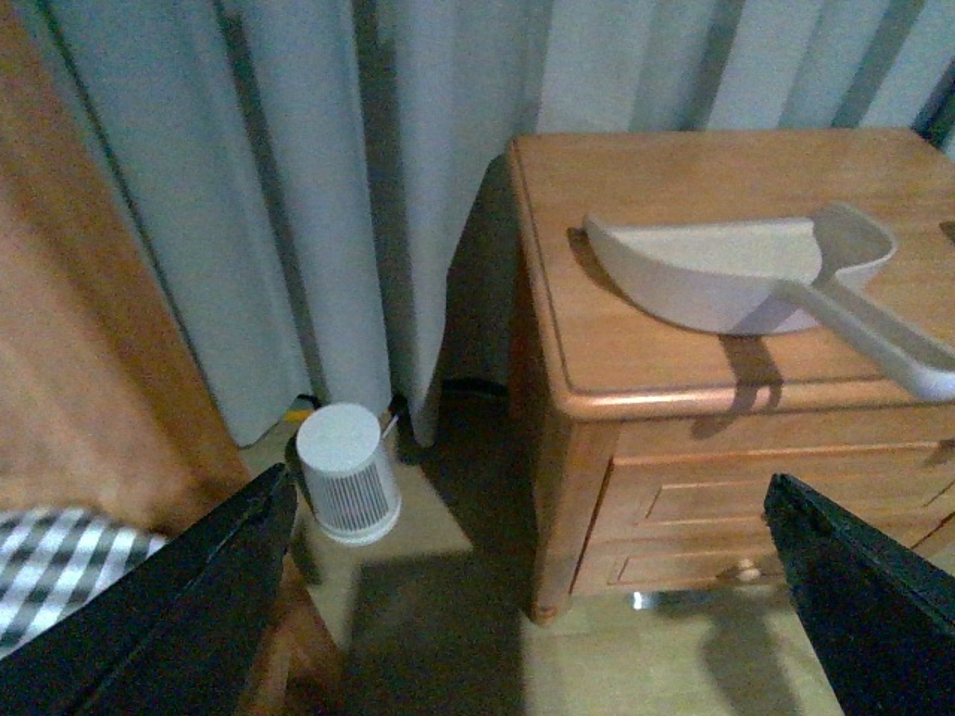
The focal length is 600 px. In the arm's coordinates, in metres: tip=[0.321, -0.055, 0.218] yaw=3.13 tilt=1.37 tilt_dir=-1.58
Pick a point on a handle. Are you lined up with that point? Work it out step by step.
Handle: pixel (910, 357)
Going straight down, the gripper lands: below the picture
Gap right in the picture ≈ 0.227 m
Gap up in the picture ≈ 0.184 m
Picture right, in the arm's axes = (cos(yaw), sin(yaw)) = (cos(3.13), sin(3.13)) = (-1.000, 0.012)
Picture up, in the arm's axes = (-sin(yaw), cos(yaw)) = (-0.012, -1.000)
Move = gap right · picture right + gap up · picture up = 0.227 · (-1.000, 0.012) + 0.184 · (-0.012, -1.000) = (-0.229, -0.181) m
Goal = tip + move = (0.321, -0.055) + (-0.229, -0.181) = (0.092, -0.236) m
Distance to move = √((-0.229)² + (-0.181)²) = 0.292 m
Lined up (within 0.02 m)? 0.292 ≥ 0.02, so no
